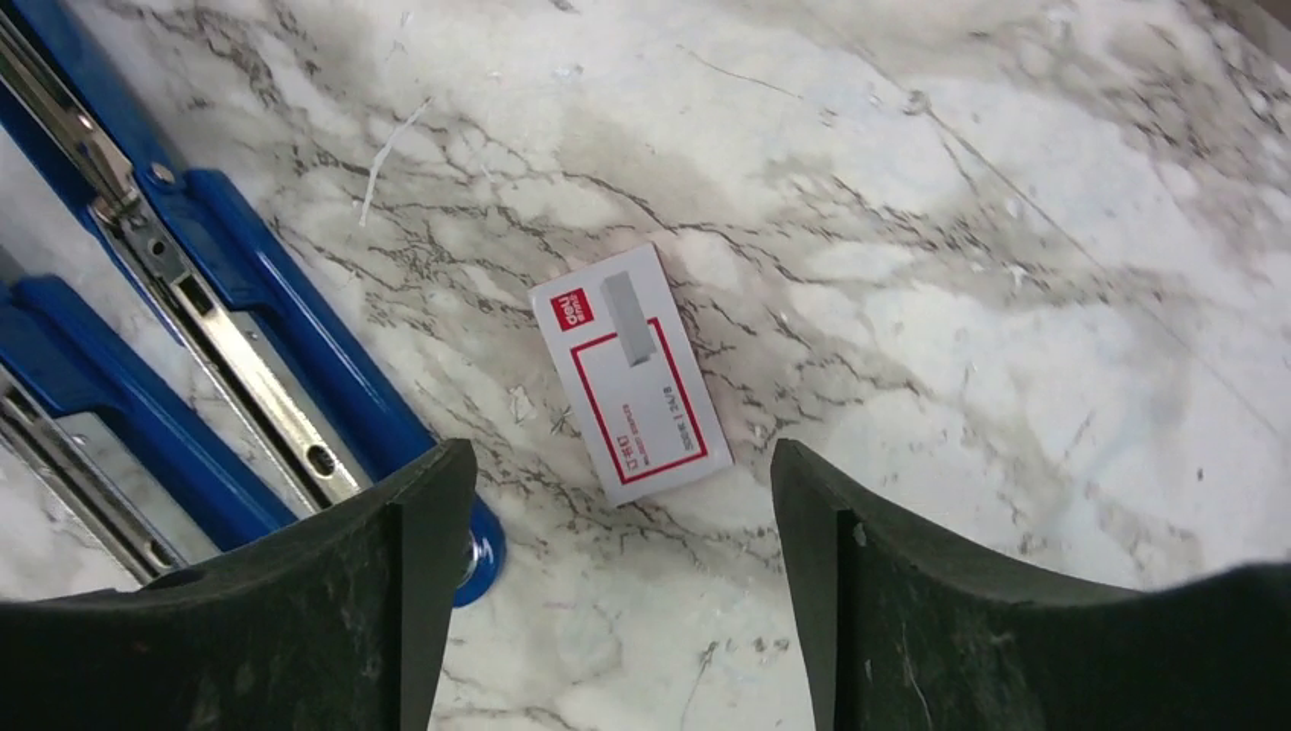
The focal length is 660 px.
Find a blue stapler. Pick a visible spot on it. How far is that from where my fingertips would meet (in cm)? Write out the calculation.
Where the fingertips would meet: pixel (625, 453), depth ≈ 14.9 cm
Blue stapler: pixel (200, 255), depth ≈ 17.4 cm
Ahead = object depth − fingertip depth = 17.4 − 14.9 = 2.5 cm
Right of the fingertips ≈ -11.4 cm
Down from the fingertips ≈ -4.9 cm
Distance = √(ahead² + right² + down²) = √(2.5² + (-11.4)² + (-4.9)²) = 12.7 cm
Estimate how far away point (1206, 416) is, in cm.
19.5
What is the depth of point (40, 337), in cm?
19.0
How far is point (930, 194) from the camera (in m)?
0.191
